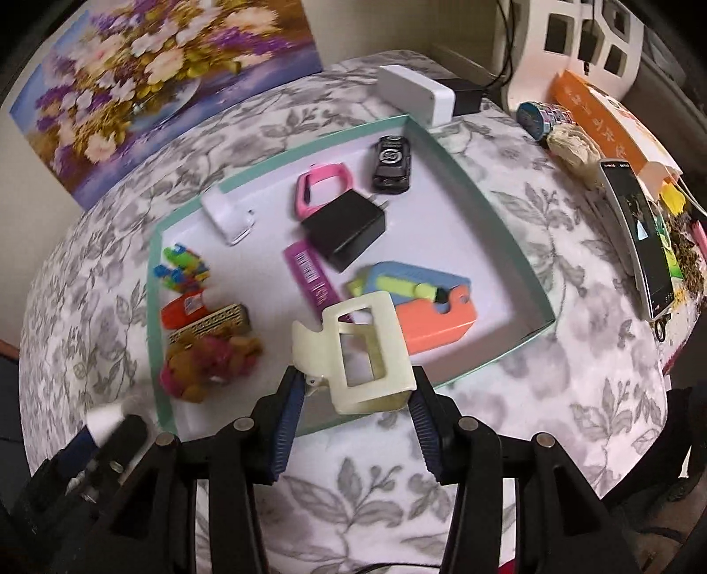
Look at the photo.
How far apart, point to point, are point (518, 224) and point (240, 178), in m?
0.258

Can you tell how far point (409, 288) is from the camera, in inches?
6.7

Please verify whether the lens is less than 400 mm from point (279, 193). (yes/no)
Yes

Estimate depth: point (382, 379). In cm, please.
10.1

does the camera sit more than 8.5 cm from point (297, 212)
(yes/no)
Yes

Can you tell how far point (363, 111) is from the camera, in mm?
273

